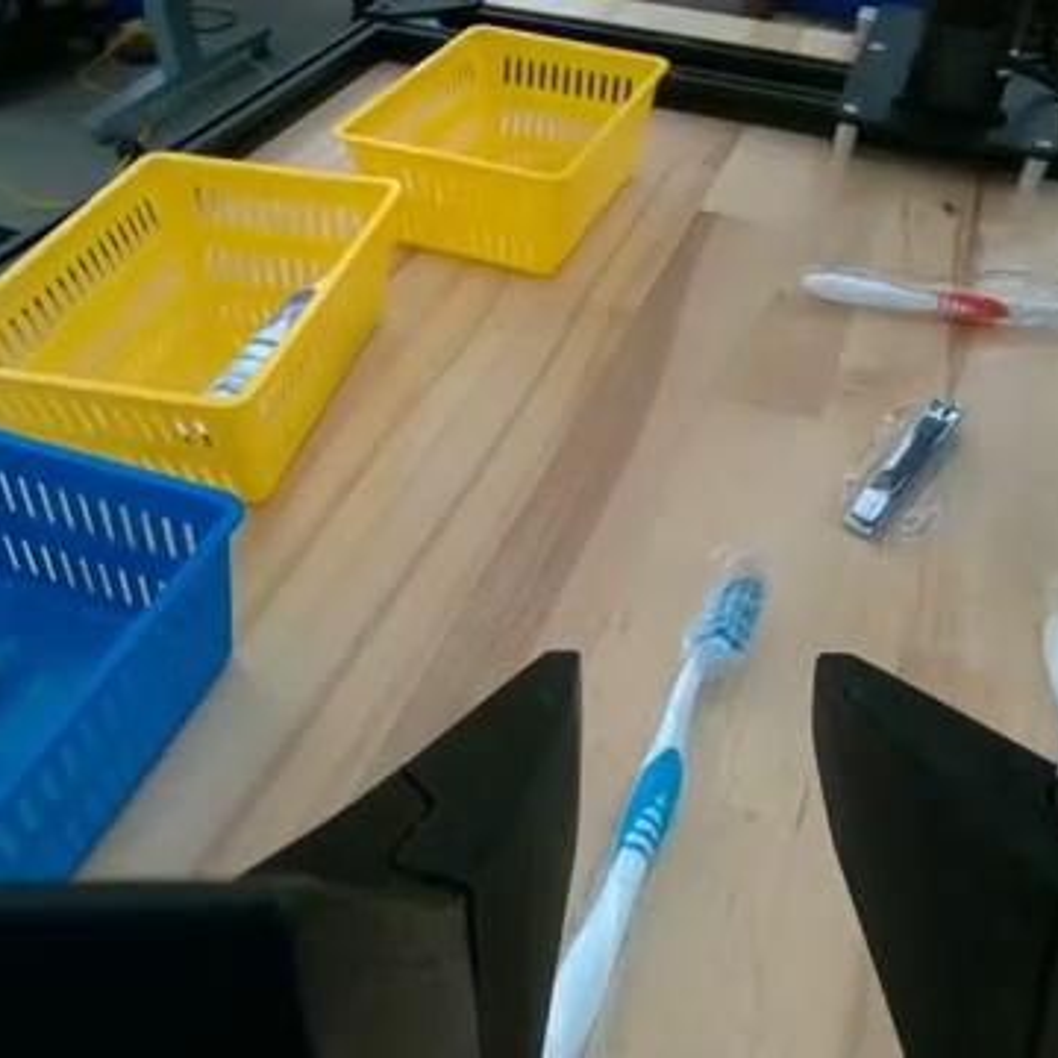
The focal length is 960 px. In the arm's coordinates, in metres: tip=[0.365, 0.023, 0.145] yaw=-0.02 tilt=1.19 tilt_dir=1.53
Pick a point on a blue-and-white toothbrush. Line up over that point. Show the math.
Blue-and-white toothbrush: at (665, 794)
Going straight down, the gripper lands: below the image
Gap right in the image ≈ 0.011 m
Gap up in the image ≈ 0.074 m
Image right, in the arm's axes = (cos(yaw), sin(yaw)) = (cos(-0.02), sin(-0.02)) = (1.000, -0.020)
Image up, in the arm's axes = (-sin(yaw), cos(yaw)) = (0.020, 1.000)
Move = gap right × image right + gap up × image up = 0.011 × (1.000, -0.020) + 0.074 × (0.020, 1.000) = (0.012, 0.074) m
Target = tip + move = (0.365, 0.023) + (0.012, 0.074) = (0.377, 0.097) m
Length of the move = √(0.012² + 0.074²) = 0.075 m
Lined up to begin with (within 0.02 m)? 0.075 ≥ 0.02, so no
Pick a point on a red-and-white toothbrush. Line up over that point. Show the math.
Red-and-white toothbrush: at (977, 304)
Going straight down, the gripper lands: below the image
Gap right in the image ≈ 0.160 m
Gap up in the image ≈ 0.323 m
Image right, in the arm's axes = (cos(yaw), sin(yaw)) = (cos(-0.02), sin(-0.02)) = (1.000, -0.020)
Image up, in the arm's axes = (-sin(yaw), cos(yaw)) = (0.020, 1.000)
Move = gap right × image right + gap up × image up = 0.160 × (1.000, -0.020) + 0.323 × (0.020, 1.000) = (0.166, 0.320) m
Target = tip + move = (0.365, 0.023) + (0.166, 0.320) = (0.531, 0.343) m
Length of the move = √(0.166² + 0.320²) = 0.360 m
Lined up to begin with (within 0.02 m)? 0.360 ≥ 0.02, so no
